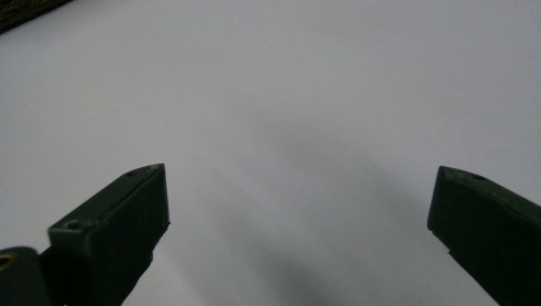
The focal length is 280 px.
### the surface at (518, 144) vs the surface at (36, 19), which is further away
The surface at (36, 19).

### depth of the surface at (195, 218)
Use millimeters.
153 mm.

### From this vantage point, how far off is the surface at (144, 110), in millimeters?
203 mm.

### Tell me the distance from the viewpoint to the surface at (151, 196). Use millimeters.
77 mm.

